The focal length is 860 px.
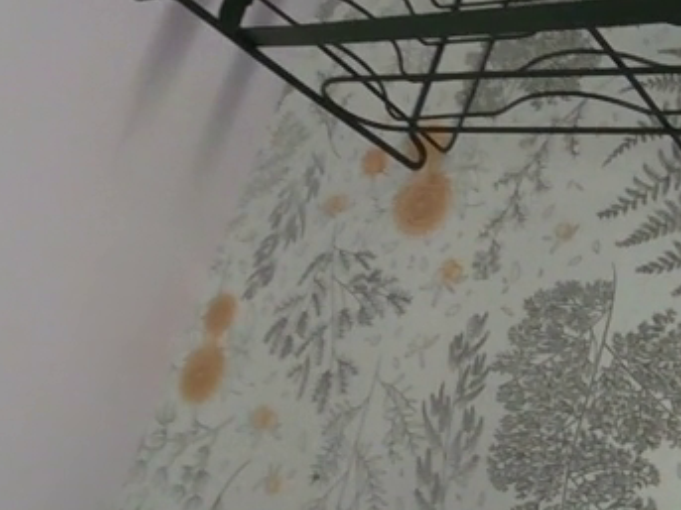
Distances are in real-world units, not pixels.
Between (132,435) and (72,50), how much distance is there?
0.246m

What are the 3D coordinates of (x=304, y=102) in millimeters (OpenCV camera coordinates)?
(-26, -109, 607)

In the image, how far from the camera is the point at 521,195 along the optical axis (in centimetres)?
45.8

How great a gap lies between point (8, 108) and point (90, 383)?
0.572ft

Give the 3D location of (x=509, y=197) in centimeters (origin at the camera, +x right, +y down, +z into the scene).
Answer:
(9.1, -3.1, 46.2)

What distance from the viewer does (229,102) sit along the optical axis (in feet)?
1.939

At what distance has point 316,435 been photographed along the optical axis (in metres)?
0.477

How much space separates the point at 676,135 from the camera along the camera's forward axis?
1.360ft

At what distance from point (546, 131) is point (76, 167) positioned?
0.274 m

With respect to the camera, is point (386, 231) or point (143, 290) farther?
point (143, 290)

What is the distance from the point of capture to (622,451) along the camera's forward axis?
37.1 cm

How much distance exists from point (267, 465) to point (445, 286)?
143 mm

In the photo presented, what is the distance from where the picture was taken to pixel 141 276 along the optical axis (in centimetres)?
55.5

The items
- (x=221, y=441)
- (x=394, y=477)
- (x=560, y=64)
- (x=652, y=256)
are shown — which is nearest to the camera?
(x=652, y=256)

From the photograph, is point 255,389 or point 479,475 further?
point 255,389

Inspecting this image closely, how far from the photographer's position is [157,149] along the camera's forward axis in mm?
553

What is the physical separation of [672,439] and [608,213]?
0.115m

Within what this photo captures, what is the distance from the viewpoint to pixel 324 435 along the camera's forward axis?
47.4 centimetres

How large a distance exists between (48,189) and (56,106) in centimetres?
4.9

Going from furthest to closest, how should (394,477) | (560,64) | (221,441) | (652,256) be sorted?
(221,441)
(560,64)
(394,477)
(652,256)

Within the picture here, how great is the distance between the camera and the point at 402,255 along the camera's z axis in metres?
0.492

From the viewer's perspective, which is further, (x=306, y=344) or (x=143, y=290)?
(x=143, y=290)

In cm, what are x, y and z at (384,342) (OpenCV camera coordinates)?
(2.4, 4.7, 47.5)
